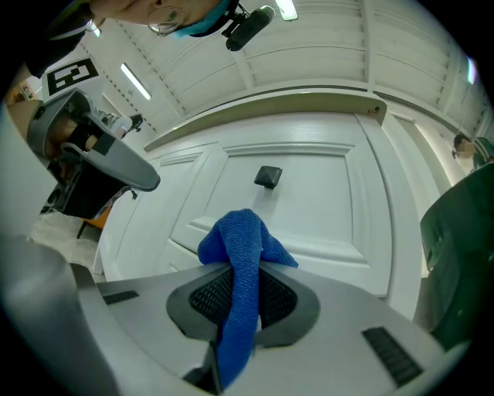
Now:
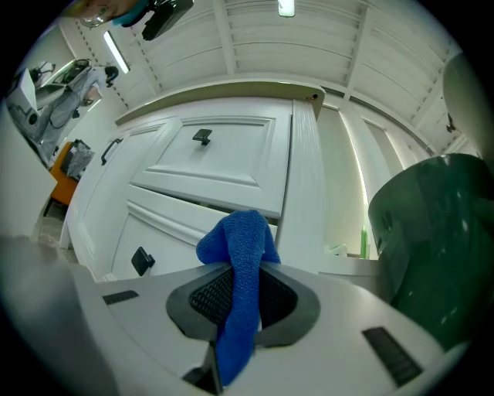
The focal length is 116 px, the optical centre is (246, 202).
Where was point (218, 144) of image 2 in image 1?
[288, 186]
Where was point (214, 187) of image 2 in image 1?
[307, 267]
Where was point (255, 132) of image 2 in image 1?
[337, 168]
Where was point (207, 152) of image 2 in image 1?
[278, 201]
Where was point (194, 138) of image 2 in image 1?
[256, 181]
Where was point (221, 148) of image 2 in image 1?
[294, 193]
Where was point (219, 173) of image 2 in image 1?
[309, 243]
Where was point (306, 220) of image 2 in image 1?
[404, 292]
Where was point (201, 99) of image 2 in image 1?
[239, 119]
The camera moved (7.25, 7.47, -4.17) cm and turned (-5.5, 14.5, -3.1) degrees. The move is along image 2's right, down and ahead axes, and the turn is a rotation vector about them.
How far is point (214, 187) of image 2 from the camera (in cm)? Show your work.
Same point in image 1: (307, 267)
Lens distortion: too large to triangulate
Depth ≈ 15.4 cm
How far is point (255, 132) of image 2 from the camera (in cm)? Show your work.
Same point in image 1: (337, 168)
Lens distortion: too large to triangulate
Depth ≈ 19.7 cm
